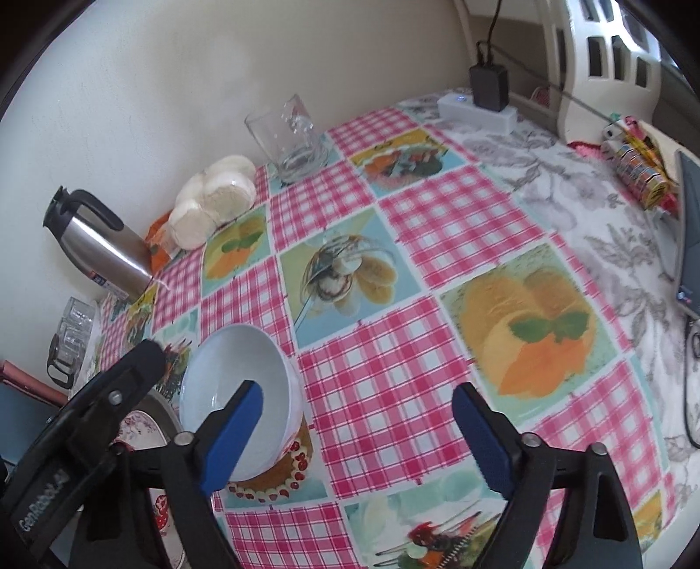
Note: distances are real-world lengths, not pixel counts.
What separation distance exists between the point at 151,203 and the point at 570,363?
70.0cm

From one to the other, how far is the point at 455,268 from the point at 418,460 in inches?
5.91

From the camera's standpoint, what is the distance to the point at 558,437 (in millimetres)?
128

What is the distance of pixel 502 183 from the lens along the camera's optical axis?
23.0 cm

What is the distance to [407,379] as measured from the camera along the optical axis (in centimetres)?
18.5

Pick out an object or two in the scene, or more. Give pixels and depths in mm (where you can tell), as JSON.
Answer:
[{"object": "plates", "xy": [144, 426], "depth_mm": 201}, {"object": "bowl", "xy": [233, 384]}]

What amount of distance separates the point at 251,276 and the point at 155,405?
0.175m

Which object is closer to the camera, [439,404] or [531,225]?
[439,404]

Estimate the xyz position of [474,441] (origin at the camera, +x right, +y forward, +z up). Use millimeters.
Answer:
(44, 83, -49)

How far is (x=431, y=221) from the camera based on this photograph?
23.7cm

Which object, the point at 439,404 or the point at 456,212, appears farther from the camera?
the point at 456,212

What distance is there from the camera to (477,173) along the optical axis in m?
0.246

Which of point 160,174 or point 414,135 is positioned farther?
point 160,174

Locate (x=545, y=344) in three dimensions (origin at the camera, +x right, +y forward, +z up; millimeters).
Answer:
(137, 158, -26)

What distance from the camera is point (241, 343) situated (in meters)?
0.193

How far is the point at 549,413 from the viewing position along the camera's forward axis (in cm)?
13.8

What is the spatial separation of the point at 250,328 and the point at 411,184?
0.219 meters

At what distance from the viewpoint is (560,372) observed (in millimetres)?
146
